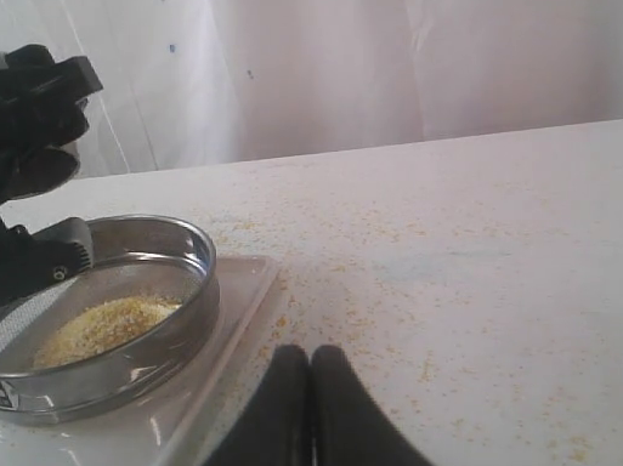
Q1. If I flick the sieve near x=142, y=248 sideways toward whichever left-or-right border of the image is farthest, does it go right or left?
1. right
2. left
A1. 1

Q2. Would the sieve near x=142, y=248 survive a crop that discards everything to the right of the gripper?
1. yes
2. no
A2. 1

